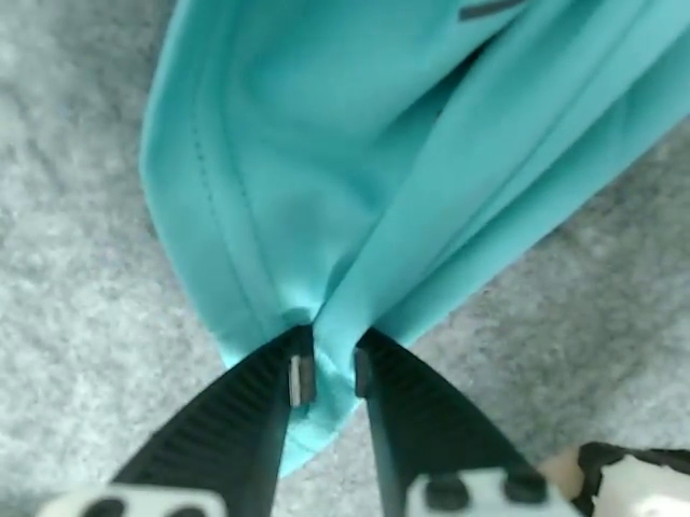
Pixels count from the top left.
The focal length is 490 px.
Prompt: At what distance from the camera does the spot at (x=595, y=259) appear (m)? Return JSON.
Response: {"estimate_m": 0.12}

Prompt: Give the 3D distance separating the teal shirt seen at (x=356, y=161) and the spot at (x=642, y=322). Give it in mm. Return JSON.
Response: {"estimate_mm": 91}

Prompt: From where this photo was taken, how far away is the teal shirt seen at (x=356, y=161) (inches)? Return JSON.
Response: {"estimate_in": 4}

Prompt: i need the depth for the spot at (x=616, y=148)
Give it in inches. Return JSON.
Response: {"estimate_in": 4}

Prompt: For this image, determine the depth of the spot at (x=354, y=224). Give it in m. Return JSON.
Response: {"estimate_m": 0.11}

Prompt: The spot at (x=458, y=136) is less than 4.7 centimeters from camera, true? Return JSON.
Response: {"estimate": false}

